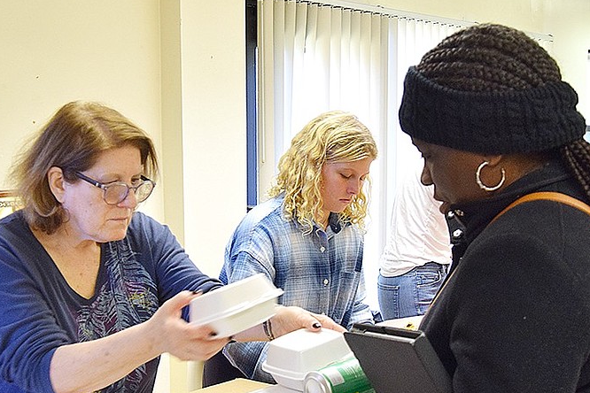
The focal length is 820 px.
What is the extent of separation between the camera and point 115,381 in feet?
5.05

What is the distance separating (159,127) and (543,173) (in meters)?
3.07

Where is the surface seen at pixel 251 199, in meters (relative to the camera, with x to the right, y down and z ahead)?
(-0.24, 0.02, 4.48)

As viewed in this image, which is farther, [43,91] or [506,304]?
[43,91]

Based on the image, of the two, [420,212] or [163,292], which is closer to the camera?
[163,292]

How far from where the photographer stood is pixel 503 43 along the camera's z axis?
1101mm

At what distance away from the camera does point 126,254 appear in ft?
6.09

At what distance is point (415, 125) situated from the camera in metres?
1.14

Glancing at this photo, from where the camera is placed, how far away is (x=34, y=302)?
159cm

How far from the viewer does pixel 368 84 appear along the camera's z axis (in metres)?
5.01

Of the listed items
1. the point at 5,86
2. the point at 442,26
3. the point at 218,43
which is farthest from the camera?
the point at 442,26

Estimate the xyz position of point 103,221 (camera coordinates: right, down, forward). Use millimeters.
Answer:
(-402, 53, 1727)

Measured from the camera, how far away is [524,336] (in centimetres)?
98

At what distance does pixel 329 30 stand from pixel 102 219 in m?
3.21

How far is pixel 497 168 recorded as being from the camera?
1122 millimetres

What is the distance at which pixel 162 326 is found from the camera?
1.47 m

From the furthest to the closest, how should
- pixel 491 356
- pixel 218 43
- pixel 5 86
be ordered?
pixel 218 43
pixel 5 86
pixel 491 356

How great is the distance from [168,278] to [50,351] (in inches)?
16.9

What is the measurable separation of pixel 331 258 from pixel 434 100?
1694mm

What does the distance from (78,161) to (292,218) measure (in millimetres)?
1073

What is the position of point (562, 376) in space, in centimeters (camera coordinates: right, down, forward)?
(32, 22, 98)

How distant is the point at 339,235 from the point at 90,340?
1237mm

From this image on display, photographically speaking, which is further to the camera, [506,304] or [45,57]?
[45,57]
